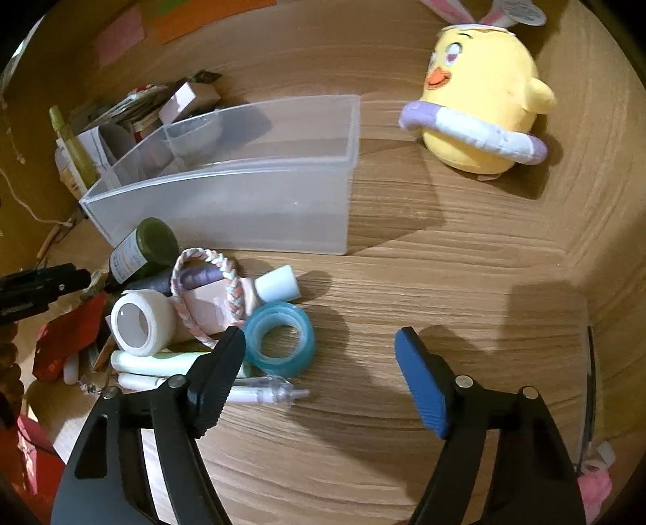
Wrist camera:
[INFO] depth to point x=218, y=279 (cm): 15.4
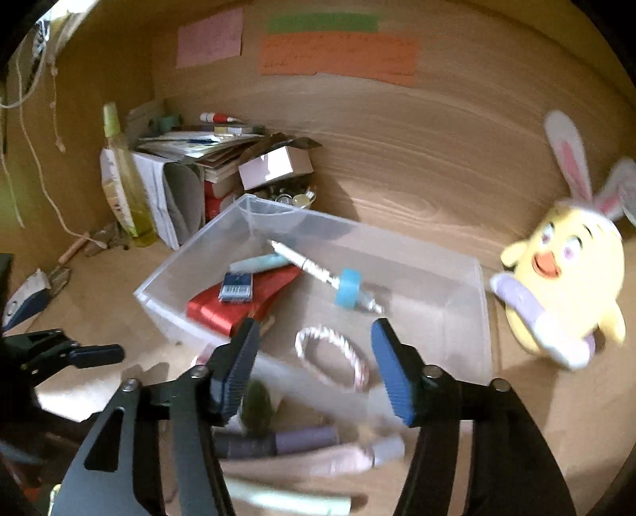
[INFO] depth to point x=461, y=299 (cm): 21.2
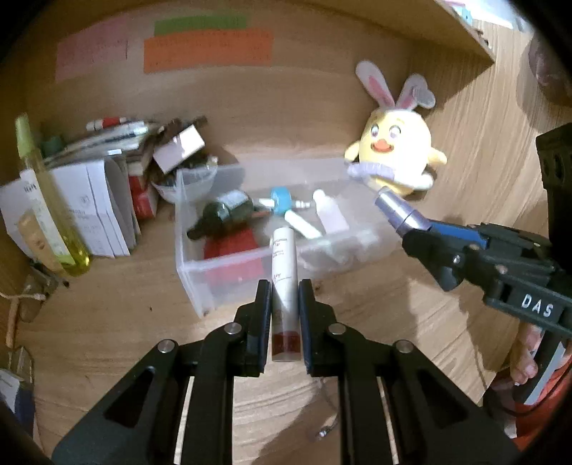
[INFO] depth to point x=276, y=250 (cm): 13.4
